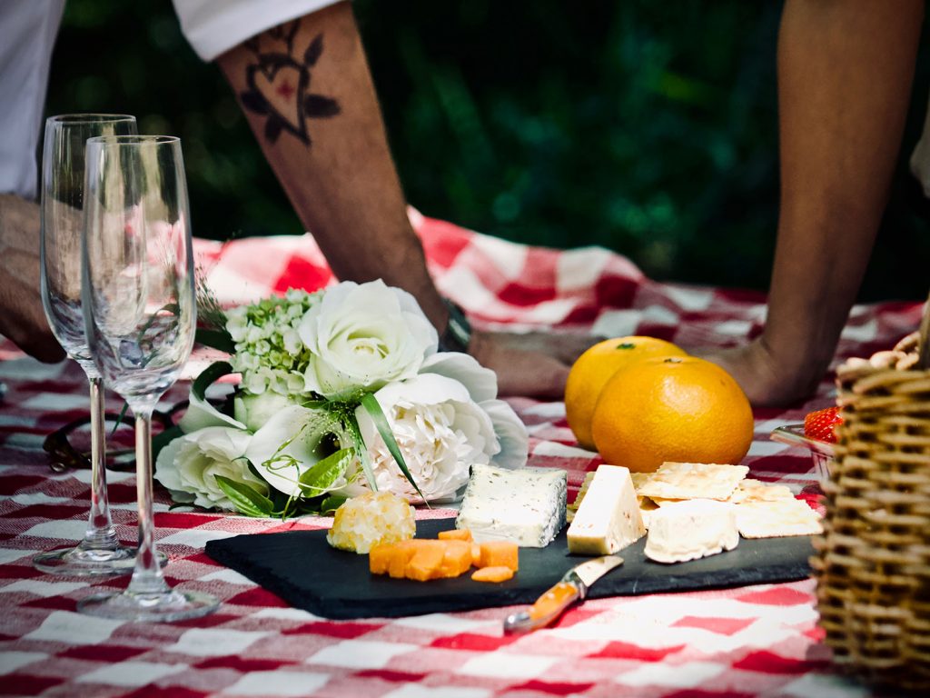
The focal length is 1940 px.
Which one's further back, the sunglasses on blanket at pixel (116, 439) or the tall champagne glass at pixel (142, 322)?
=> sunglasses on blanket
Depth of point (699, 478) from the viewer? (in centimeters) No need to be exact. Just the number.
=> 105
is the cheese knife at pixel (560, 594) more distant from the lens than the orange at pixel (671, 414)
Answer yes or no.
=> no
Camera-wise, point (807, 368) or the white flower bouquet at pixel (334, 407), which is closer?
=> white flower bouquet at pixel (334, 407)
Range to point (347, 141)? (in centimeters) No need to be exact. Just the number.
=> 135
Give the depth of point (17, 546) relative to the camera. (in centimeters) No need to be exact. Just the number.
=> 101
